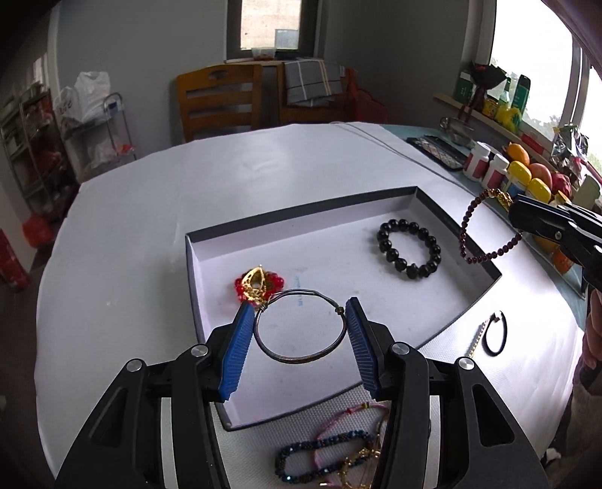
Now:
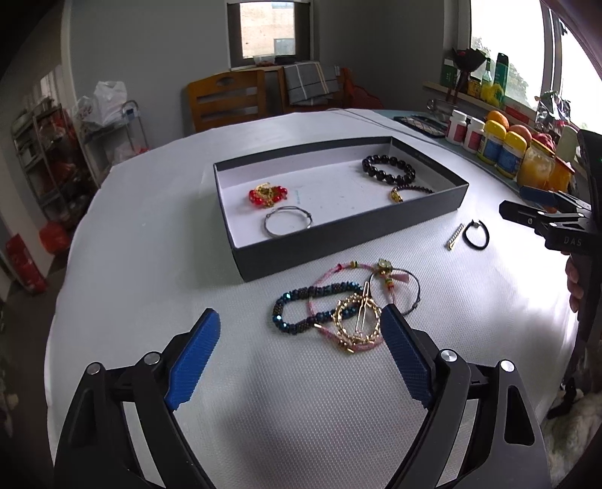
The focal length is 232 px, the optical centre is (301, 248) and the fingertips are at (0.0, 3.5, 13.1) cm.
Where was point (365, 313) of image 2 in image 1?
[371, 462]
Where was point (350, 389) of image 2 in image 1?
out of view
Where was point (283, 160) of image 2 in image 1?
[280, 225]
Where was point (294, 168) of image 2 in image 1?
[295, 233]
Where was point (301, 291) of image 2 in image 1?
[304, 444]
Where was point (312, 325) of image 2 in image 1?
[316, 479]
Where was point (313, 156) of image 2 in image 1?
[318, 217]
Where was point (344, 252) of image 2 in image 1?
[354, 391]
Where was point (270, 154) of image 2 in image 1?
[262, 218]
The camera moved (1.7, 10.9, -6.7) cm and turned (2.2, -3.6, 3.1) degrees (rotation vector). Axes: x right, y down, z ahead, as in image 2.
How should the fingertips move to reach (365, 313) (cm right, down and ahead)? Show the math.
Match in image 1: (371, 462)
Lens distortion: too large to triangulate
Estimated depth ~ 16.9 cm
Right of the camera ~ 4.9 cm
Down from the camera ~ 5.0 cm
Offset = (right, down, depth) - fingertips = (4.9, 5.0, 16.9) - (0.0, 3.5, 13.1) = (4.9, 1.5, 3.8) cm
Is that point where the fingertips would close? no
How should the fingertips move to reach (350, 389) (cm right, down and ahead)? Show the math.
Match in image 1: out of view, so can't triangulate
Estimated depth ~ 13.0 cm
Right of the camera ~ 3.3 cm
Down from the camera ~ 9.3 cm
Offset = (right, down, depth) - fingertips = (3.3, 9.3, 13.0) - (0.0, 3.5, 13.1) = (3.3, 5.8, -0.1) cm
Is that point where the fingertips would close? no
